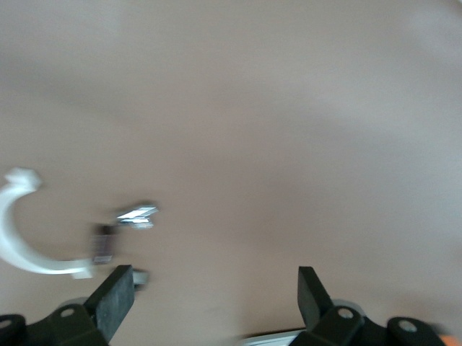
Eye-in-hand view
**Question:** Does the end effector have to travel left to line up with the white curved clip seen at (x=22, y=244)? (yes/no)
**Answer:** yes

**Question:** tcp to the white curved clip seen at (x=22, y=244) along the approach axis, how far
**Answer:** around 27.6 cm

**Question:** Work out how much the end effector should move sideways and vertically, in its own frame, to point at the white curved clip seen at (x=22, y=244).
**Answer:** 33.0 cm left / 7.3 cm down

